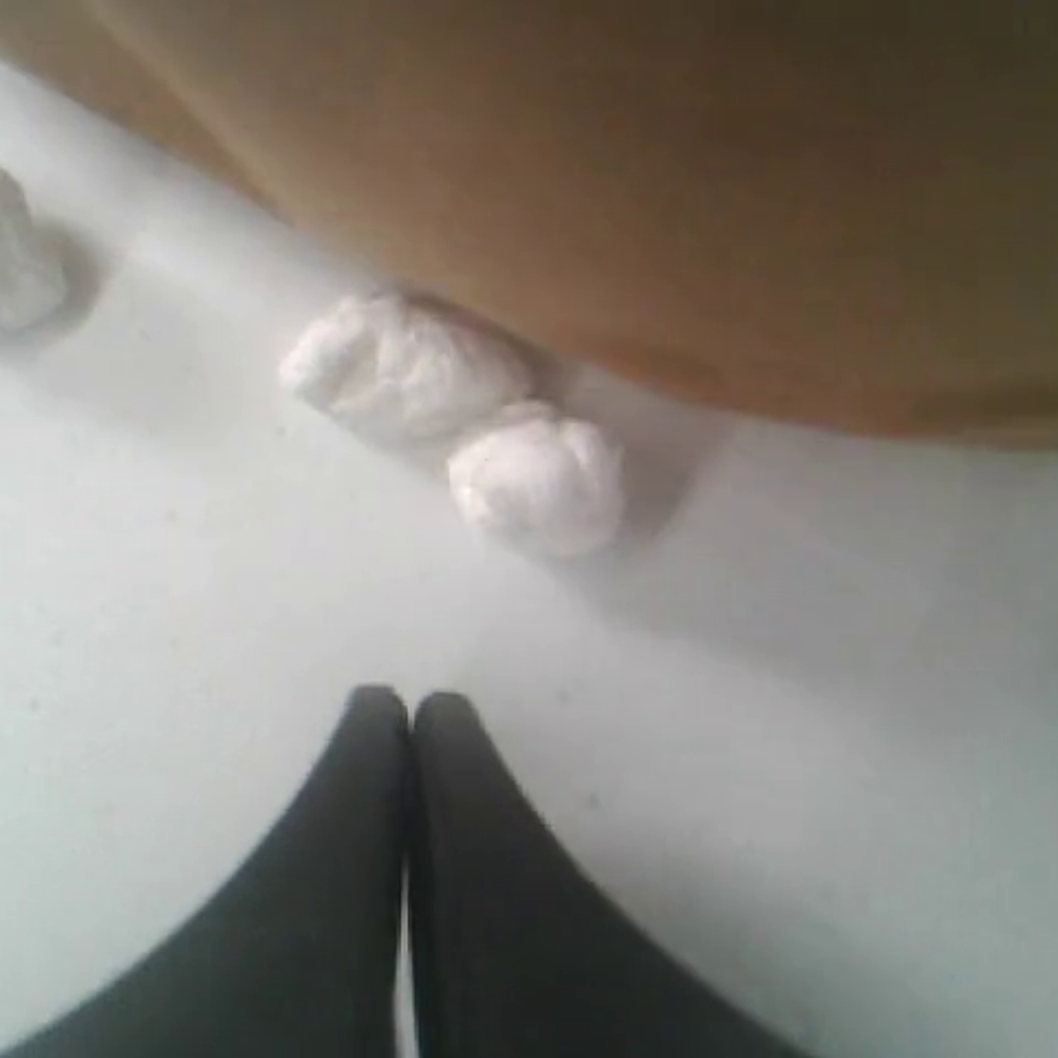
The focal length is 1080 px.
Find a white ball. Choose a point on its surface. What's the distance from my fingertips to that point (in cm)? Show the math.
Where the fingertips would meet: at (406, 768), depth ≈ 12.0 cm
White ball: at (534, 479), depth ≈ 12.0 cm
Ahead = object depth - fingertip depth = 12.0 - 12.0 = 0.0 cm
Right of the fingertips ≈ 1.4 cm
Down from the fingertips ≈ -3.2 cm
Distance = sqrt(ahead^2 + right^2 + down^2) = sqrt(0.0^2 + 1.4^2 + (-3.2)^2) = 3.5 cm
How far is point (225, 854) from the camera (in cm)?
12.9
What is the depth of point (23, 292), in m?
0.137
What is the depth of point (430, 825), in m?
0.090
